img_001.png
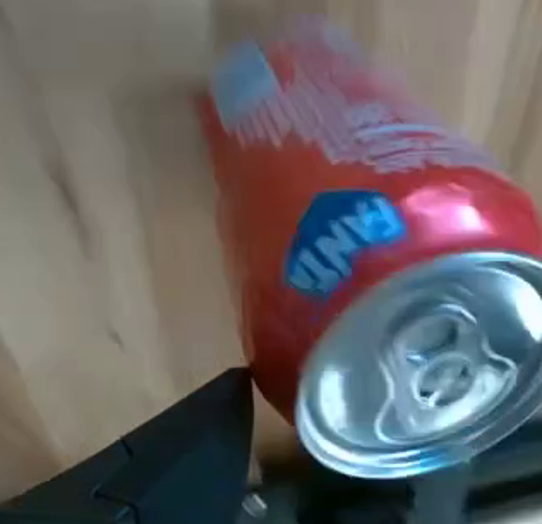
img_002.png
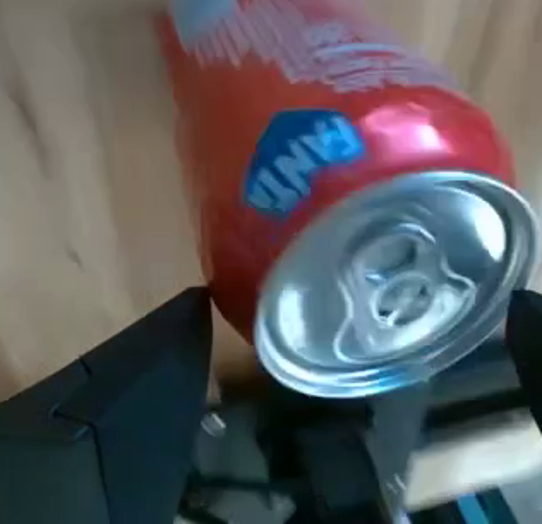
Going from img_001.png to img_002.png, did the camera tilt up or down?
Down
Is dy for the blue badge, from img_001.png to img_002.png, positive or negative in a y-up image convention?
Positive
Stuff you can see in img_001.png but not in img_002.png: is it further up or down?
Up
